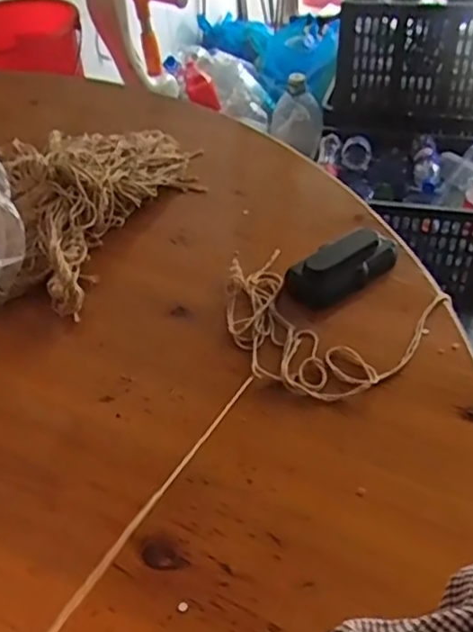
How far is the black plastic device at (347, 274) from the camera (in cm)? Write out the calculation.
Opposite edges: (292, 299), (387, 238)
Actual size ≈ 10.0 cm
Apparent size = √((387 - 292)² + (299 - 238)²) = 113 px
Focal length ≈ 650 px
Distance from the camera = focal length × actual size / apparent size = 650 × 10.0 / 113 = 57.5 cm
